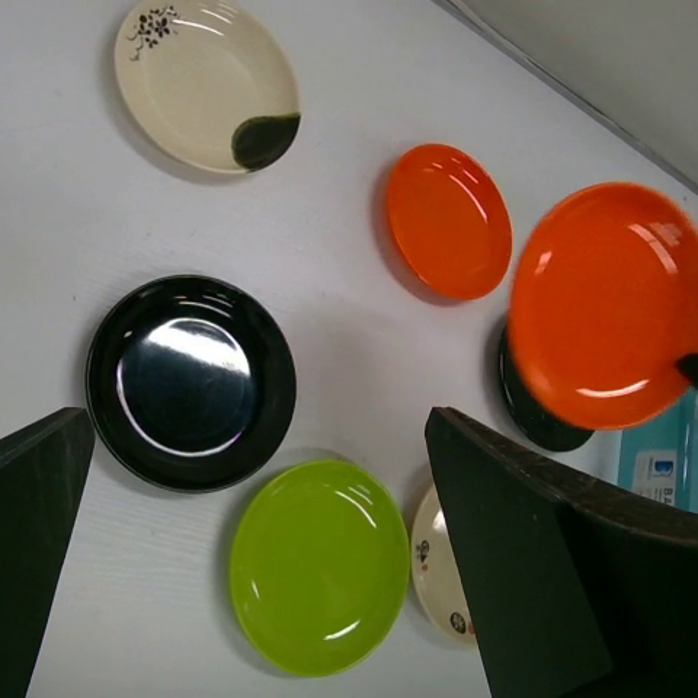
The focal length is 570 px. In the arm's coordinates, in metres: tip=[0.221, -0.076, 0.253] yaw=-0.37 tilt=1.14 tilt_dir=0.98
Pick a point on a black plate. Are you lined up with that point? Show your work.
Black plate: pixel (192, 384)
Spot straight below the gripper: (108, 452)
Error right in the picture: about 0.057 m
Error up in the picture: about 0.048 m
Picture right, in the arm's axes = (cos(yaw), sin(yaw)) = (cos(-0.37), sin(-0.37)) = (0.932, -0.362)
Picture up, in the arm's axes = (-sin(yaw), cos(yaw)) = (0.362, 0.932)
Move = error right * picture right + error up * picture up = 0.057 * (0.932, -0.362) + 0.048 * (0.362, 0.932) = (0.071, 0.024) m
Target = tip + move = (0.221, -0.076) + (0.071, 0.024) = (0.292, -0.052) m
Distance to move = sqrt(0.071^2 + 0.024^2) = 0.075 m
Lined up (within 0.02 m)? 0.075 >= 0.02, so no
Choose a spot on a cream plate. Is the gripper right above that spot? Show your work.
Cream plate: pixel (208, 86)
Spot straight below the gripper: (108, 452)
Error right in the picture: about 0.061 m
Error up in the picture: about 0.282 m
Picture right, in the arm's axes = (cos(yaw), sin(yaw)) = (cos(-0.37), sin(-0.37)) = (0.932, -0.362)
Picture up, in the arm's axes = (-sin(yaw), cos(yaw)) = (0.362, 0.932)
Move = error right * picture right + error up * picture up = 0.061 * (0.932, -0.362) + 0.282 * (0.362, 0.932) = (0.159, 0.241) m
Target = tip + move = (0.221, -0.076) + (0.159, 0.241) = (0.380, 0.165) m
Distance to move = sqrt(0.159^2 + 0.241^2) = 0.289 m
Lined up (within 0.02 m)? 0.289 >= 0.02, so no
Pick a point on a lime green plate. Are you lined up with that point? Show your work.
Lime green plate: pixel (322, 551)
Spot straight below the gripper: (108, 452)
Error right in the picture: about 0.160 m
Error up in the picture: about -0.071 m
Picture right, in the arm's axes = (cos(yaw), sin(yaw)) = (cos(-0.37), sin(-0.37)) = (0.932, -0.362)
Picture up, in the arm's axes = (-sin(yaw), cos(yaw)) = (0.362, 0.932)
Move = error right * picture right + error up * picture up = 0.160 * (0.932, -0.362) + (-0.071) * (0.362, 0.932) = (0.123, -0.124) m
Target = tip + move = (0.221, -0.076) + (0.123, -0.124) = (0.344, -0.200) m
Distance to move = sqrt(0.123^2 + (-0.124)^2) = 0.175 m
Lined up (within 0.02 m)? 0.175 >= 0.02, so no
